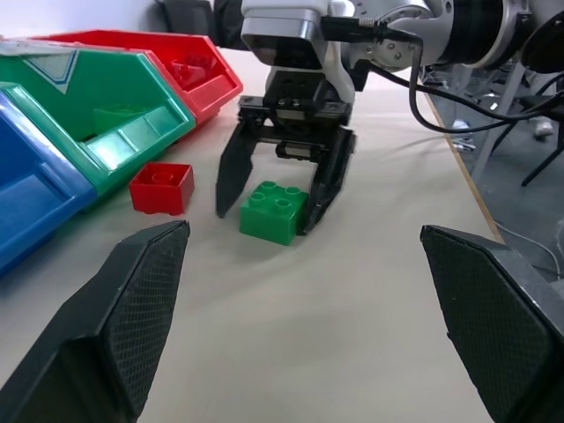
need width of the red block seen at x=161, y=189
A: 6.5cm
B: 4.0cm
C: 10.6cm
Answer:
B
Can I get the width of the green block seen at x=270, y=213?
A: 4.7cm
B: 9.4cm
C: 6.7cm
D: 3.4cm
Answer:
D
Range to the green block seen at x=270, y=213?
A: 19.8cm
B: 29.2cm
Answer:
A
